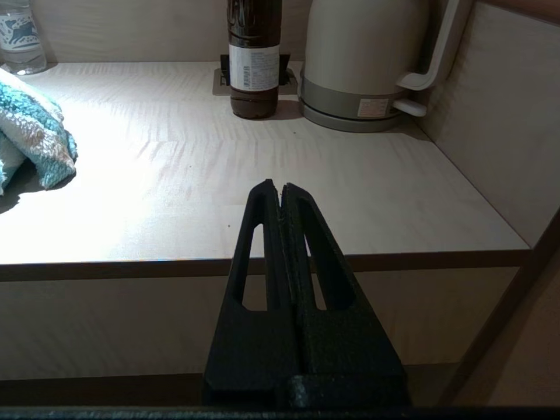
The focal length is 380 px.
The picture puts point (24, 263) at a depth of 10.7 inches.
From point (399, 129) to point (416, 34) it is 4.3 inches.
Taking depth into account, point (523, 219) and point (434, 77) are 6.6 inches apart.
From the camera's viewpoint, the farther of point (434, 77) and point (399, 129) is point (399, 129).
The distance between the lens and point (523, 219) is 13.1 inches.
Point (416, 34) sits 16.3 inches from the camera.
